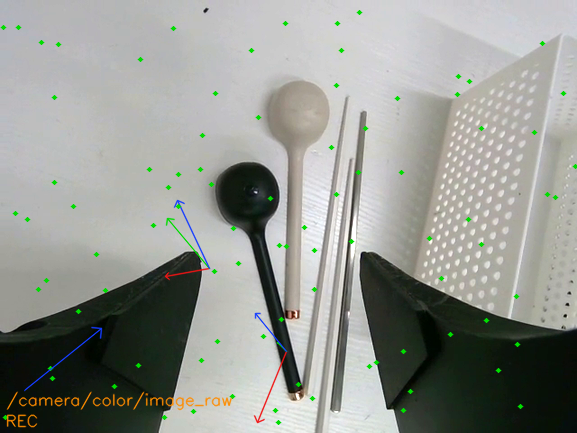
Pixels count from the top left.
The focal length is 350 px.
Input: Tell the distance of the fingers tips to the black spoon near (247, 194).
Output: 3.9 inches, roughly.
